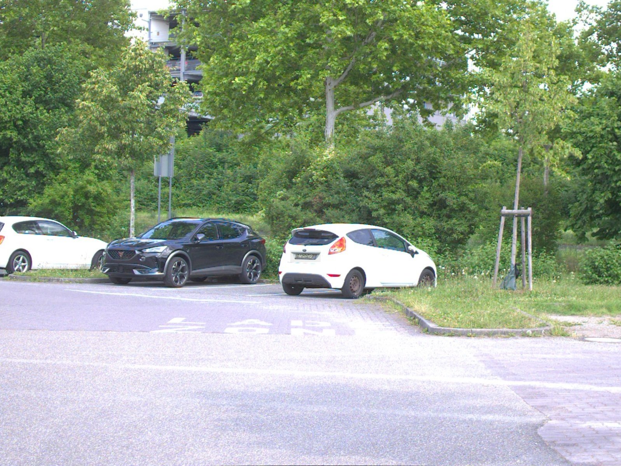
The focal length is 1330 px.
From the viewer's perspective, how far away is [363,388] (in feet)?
37.3

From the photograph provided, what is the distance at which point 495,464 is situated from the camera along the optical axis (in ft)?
26.0

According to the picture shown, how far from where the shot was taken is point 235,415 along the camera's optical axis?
31.9 ft

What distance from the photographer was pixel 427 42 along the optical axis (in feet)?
140

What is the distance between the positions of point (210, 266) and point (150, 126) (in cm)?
433

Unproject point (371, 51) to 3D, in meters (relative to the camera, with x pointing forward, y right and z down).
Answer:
(44.66, 2.04, -6.06)

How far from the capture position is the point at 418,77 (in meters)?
46.3

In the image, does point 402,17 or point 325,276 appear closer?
point 325,276

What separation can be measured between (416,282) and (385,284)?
98 centimetres

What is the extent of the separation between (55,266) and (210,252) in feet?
14.7

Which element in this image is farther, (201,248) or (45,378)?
(201,248)

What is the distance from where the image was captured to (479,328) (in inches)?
653

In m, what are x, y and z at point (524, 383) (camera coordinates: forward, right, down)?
(11.70, 1.88, 1.31)

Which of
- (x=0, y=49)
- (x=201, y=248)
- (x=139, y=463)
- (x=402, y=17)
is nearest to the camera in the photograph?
(x=139, y=463)

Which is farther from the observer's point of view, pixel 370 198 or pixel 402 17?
pixel 402 17

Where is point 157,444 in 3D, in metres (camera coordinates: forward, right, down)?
(8.48, -0.97, 1.34)

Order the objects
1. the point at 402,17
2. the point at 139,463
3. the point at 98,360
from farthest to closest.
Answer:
the point at 402,17, the point at 98,360, the point at 139,463

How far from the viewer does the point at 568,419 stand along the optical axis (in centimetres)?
965

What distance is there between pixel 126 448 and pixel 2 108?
115 feet

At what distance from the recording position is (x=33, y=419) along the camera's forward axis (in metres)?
9.49

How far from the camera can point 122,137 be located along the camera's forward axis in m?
32.1

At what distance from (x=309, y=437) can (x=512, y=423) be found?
158cm

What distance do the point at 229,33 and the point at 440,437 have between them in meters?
38.8
